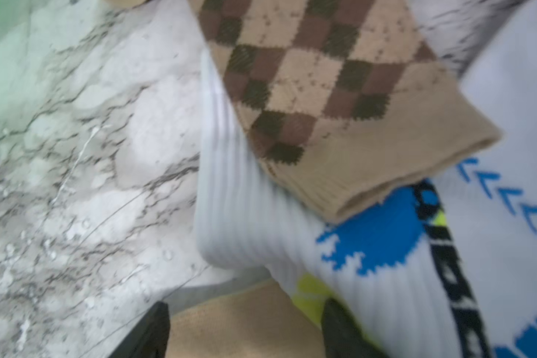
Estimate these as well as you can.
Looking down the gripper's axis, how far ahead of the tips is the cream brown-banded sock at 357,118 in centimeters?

3.5 centimeters

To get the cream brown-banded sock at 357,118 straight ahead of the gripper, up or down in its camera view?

Up

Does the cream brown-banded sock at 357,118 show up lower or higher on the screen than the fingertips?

Higher

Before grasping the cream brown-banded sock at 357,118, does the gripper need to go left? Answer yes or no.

No

